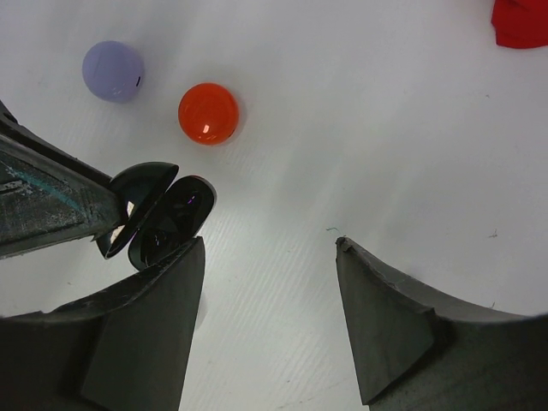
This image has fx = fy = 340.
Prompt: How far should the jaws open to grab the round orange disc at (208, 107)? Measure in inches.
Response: 1.9

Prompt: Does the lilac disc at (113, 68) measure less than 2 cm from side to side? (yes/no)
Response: no

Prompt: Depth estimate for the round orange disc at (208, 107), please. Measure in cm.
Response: 26.3

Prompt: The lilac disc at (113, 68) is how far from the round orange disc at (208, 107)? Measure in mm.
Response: 89

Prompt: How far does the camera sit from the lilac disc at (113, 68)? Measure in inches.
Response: 10.8

